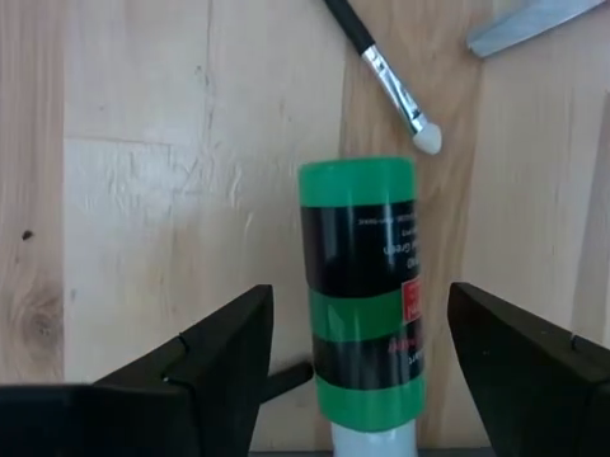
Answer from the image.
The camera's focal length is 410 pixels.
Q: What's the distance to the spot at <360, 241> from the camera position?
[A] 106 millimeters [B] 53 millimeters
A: A
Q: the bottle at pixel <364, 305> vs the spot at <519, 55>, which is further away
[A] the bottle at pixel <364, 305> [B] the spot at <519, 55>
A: B
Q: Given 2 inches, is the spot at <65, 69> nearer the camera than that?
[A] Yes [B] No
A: B
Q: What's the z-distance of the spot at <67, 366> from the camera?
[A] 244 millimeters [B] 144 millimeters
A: B
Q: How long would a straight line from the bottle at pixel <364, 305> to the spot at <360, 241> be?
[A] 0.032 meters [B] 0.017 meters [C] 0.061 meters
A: B
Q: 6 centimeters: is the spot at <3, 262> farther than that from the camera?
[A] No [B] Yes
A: B
